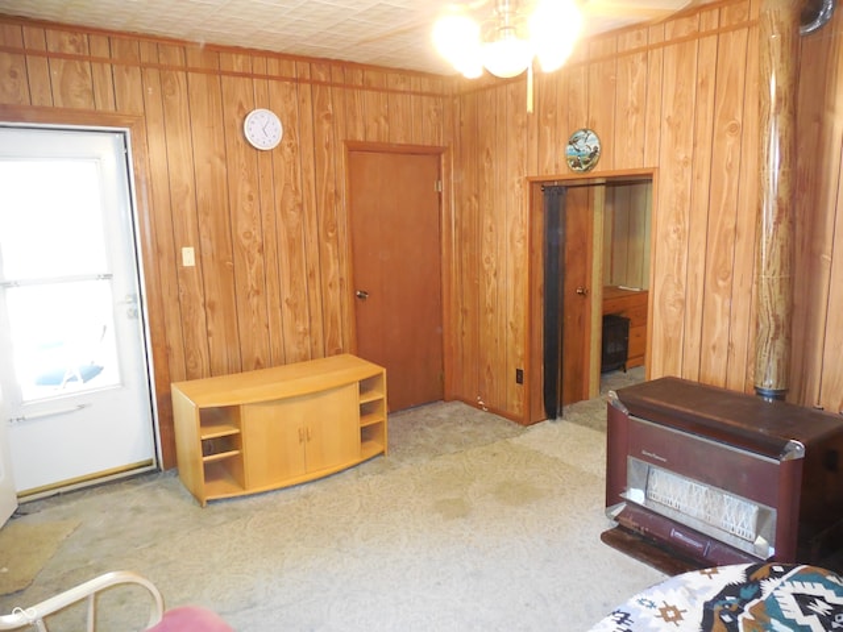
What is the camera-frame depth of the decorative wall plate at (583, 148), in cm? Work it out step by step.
Opposite edges: (583, 128), (583, 173)
Real size across the view ≈ 27.2 cm
Size in pixels = 173 - 128 = 45 px
Focal length ≈ 600 px
Depth = focal length * real size / size in pixels = 600 * 27.2 / 45 = 362.7 cm
